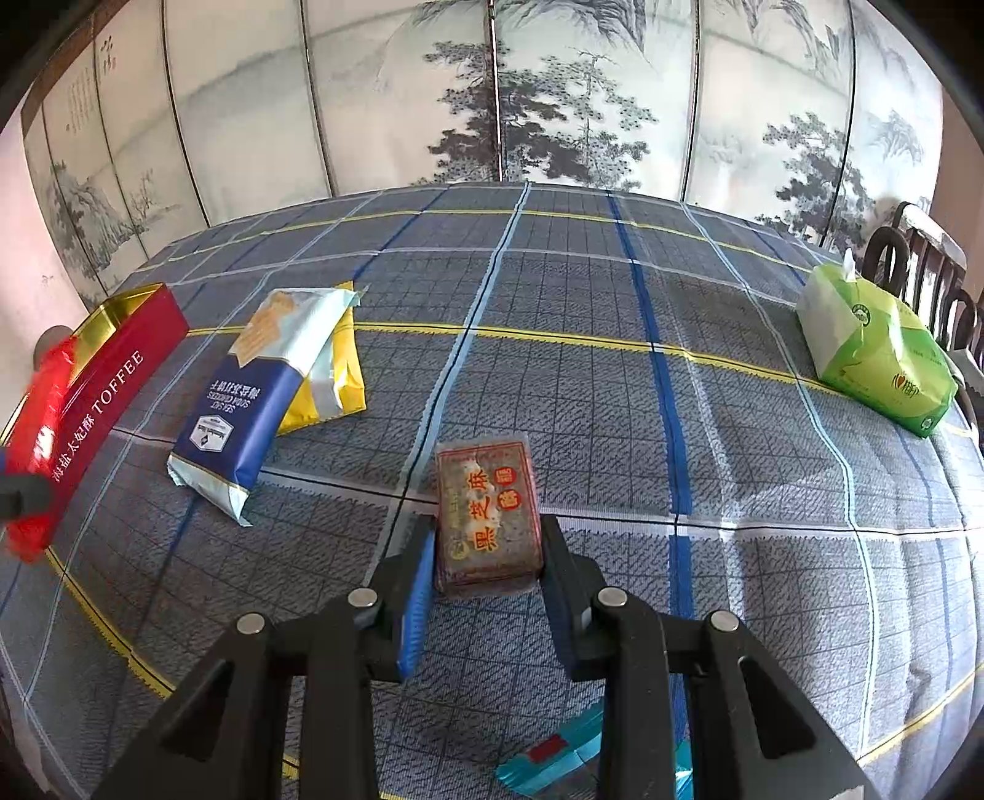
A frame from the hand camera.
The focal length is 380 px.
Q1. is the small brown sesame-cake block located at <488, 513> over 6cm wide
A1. No.

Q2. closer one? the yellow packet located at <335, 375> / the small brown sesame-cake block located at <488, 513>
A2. Looks like the small brown sesame-cake block.

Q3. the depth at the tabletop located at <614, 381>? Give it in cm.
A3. Its depth is about 17.6cm.

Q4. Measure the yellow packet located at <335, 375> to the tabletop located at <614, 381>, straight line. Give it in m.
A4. I get 0.134m.

